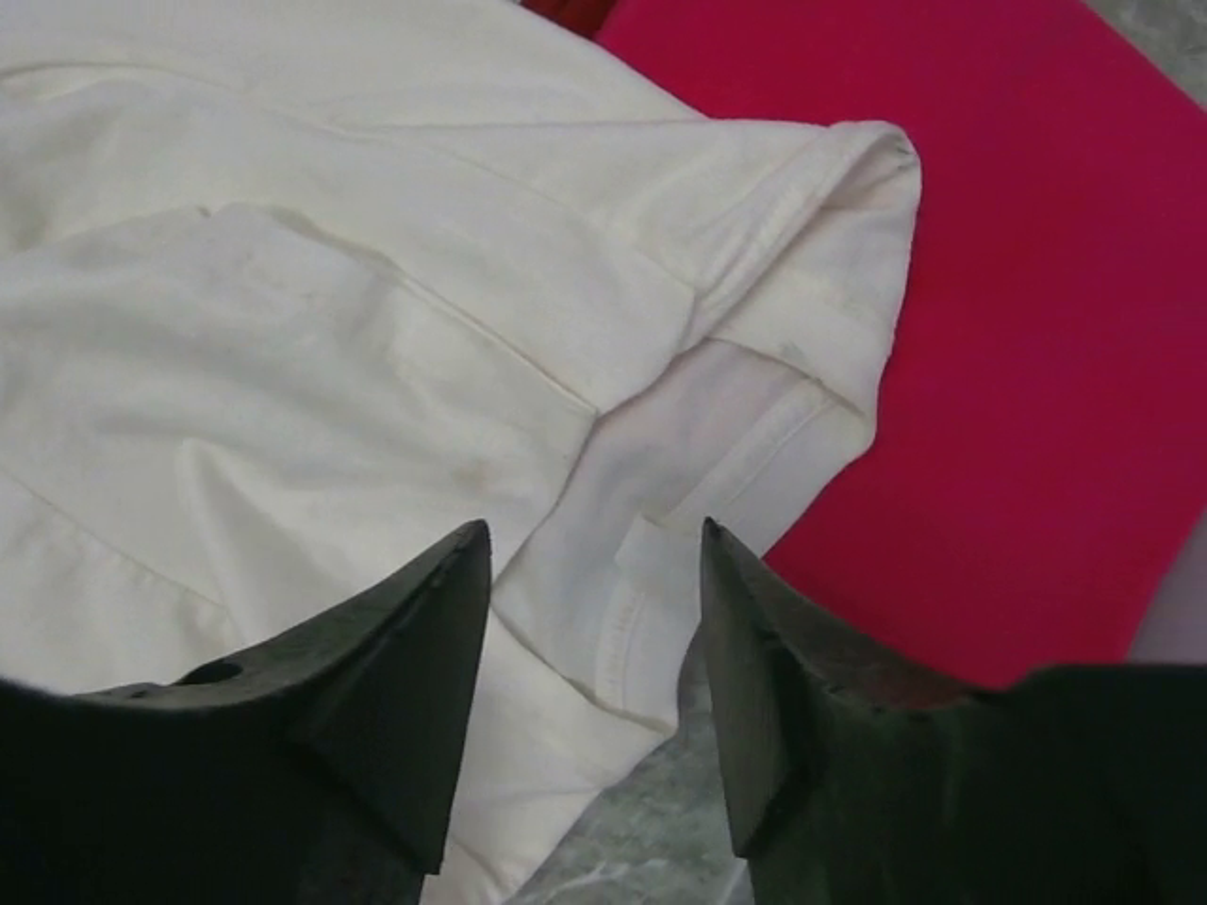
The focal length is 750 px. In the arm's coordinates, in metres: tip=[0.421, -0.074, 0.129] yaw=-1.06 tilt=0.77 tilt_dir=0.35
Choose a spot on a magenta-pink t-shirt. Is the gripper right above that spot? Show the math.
Magenta-pink t-shirt: at (1019, 283)
Going straight down, the gripper lands at: (567, 486)
Gap right in the image ≈ 0.139 m
Gap up in the image ≈ 0.060 m
Image right, in the arm's axes = (cos(yaw), sin(yaw)) = (cos(-1.06), sin(-1.06)) = (0.489, -0.872)
Image up, in the arm's axes = (-sin(yaw), cos(yaw)) = (0.872, 0.489)
Move = gap right · image right + gap up · image up = 0.139 · (0.489, -0.872) + 0.060 · (0.872, 0.489) = (0.120, -0.092) m
New position = tip + move = (0.421, -0.074) + (0.120, -0.092) = (0.541, -0.166) m
Length of the move = √(0.120² + (-0.092)²) = 0.151 m
Lined up (within 0.02 m)? 0.151 ≥ 0.02, so no
